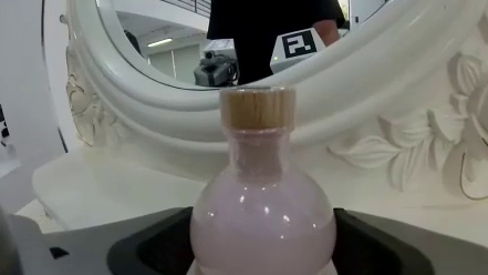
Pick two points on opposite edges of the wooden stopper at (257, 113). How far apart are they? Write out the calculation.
Real span ~ 1.4 cm
Opposite edges: (257, 88), (257, 130)
Span in pixels = 130 - 88 = 42 px
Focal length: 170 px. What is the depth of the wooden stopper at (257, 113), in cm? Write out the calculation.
Depth = focal length * real span / span in pixels = 170 * 1.4 / 42 = 5.7 cm
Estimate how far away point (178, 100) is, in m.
0.126
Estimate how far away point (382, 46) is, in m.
0.074
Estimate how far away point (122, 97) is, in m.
0.138
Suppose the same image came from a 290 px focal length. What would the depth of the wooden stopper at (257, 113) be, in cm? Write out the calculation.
Depth = focal length * real span / span in pixels = 290 * 1.4 / 42 = 9.7 cm
